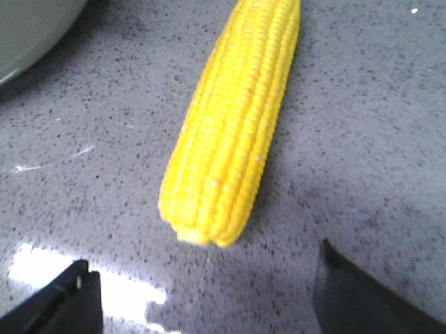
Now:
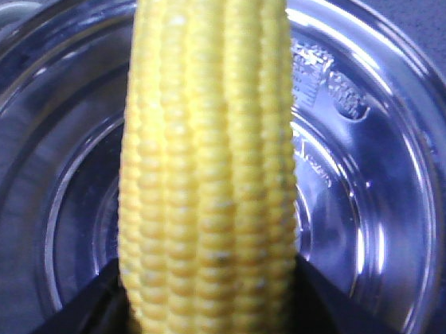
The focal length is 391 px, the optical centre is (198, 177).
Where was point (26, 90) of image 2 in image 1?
out of view
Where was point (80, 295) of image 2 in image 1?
on the gripper
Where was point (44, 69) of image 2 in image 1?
out of view
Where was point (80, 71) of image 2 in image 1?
out of view
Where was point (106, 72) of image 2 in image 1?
out of view
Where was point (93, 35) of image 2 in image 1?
out of view
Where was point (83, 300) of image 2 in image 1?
on the gripper
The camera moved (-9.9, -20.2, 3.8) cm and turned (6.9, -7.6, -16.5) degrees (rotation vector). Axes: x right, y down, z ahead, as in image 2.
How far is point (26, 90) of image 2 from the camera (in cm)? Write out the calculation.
In image 1: out of view, so can't triangulate
Depth by eye ≈ 20.1 cm
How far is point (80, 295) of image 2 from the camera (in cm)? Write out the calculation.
In image 1: it moves with the camera, so can't triangulate
Depth by eye ≈ 9.1 cm
